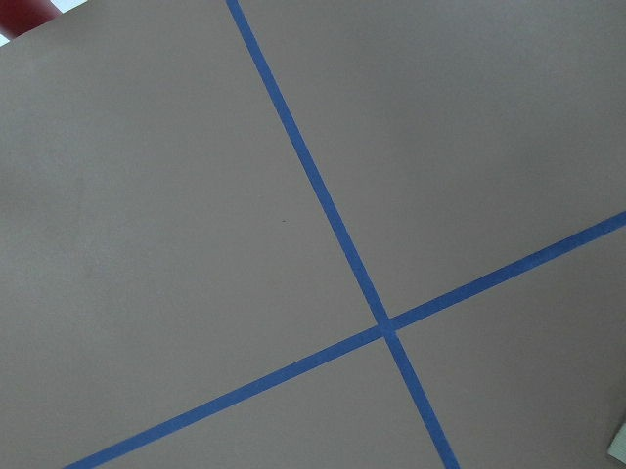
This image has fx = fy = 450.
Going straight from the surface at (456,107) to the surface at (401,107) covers 4 cm.
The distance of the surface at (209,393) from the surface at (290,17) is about 33 cm.
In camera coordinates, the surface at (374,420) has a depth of 34 cm.
